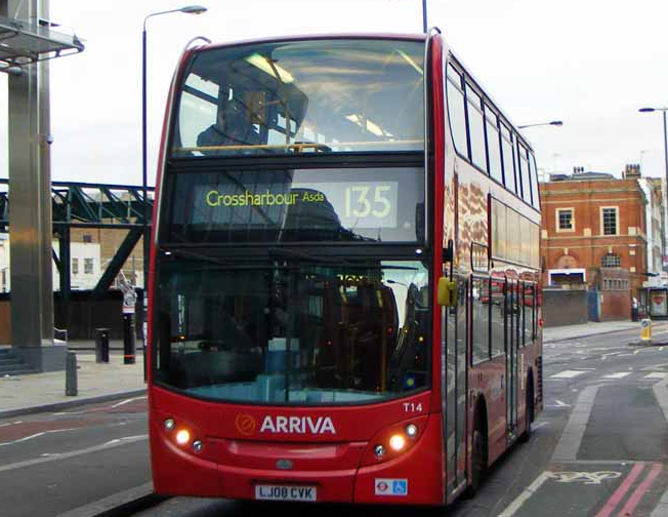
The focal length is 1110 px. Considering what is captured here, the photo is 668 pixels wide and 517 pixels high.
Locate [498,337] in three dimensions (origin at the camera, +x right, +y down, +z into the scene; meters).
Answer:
(1.84, 0.89, 12.39)

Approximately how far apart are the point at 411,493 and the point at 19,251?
26.2m

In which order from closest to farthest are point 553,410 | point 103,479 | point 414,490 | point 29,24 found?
point 414,490 < point 103,479 < point 553,410 < point 29,24

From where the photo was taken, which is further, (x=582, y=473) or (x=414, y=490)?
(x=582, y=473)

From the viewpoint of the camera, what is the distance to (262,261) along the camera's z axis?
8972 millimetres

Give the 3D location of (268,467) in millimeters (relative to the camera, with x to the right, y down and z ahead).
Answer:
(-513, 1645, 8732)

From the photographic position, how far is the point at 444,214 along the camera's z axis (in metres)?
8.89

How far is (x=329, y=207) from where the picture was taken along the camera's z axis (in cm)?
895

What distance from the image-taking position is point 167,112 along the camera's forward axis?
31.1 ft

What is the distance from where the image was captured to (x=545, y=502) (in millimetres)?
10638

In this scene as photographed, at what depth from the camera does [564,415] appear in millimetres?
19859

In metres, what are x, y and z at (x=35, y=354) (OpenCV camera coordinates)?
(-8.85, 2.84, 32.82)

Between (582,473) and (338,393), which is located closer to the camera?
(338,393)

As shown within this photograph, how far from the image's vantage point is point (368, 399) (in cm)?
867

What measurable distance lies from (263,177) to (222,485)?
8.19ft

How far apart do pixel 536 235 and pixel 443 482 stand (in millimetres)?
8358

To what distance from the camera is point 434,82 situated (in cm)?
916

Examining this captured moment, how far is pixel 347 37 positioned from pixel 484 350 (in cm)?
359

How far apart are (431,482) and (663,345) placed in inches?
1682

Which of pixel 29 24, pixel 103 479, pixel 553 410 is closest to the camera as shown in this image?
pixel 103 479

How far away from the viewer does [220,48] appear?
9.74m

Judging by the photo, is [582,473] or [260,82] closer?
[260,82]

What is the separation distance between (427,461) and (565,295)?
230 feet
